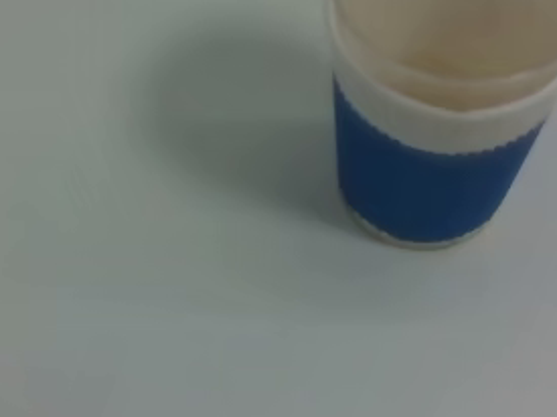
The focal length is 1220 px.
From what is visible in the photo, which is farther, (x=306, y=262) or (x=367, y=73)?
(x=306, y=262)

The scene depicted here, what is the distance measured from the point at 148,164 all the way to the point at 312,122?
62 mm

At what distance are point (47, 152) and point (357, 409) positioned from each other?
14.4 centimetres

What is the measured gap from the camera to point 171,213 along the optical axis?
42.1cm

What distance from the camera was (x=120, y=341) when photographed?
0.391 metres

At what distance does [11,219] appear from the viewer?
416 millimetres

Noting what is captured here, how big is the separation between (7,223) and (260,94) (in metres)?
0.106

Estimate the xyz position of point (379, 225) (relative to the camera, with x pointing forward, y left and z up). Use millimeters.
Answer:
(412, -34, -6)

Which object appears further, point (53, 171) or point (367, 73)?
point (53, 171)

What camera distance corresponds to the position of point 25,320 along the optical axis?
0.394 meters

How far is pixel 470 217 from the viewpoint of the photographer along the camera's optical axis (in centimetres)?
40.1

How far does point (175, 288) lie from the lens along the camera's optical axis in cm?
40.4

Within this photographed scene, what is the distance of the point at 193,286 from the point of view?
1.326ft

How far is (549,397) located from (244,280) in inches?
4.04

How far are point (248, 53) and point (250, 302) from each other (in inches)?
4.32

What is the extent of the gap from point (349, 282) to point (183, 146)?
3.14 inches

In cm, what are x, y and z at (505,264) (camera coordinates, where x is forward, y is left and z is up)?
(41.5, -7.5, -1.8)

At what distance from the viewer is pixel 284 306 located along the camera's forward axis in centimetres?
40.2

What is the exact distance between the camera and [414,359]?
15.46 inches

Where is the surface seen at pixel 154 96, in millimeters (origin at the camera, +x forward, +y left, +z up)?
(451, 46, 42)
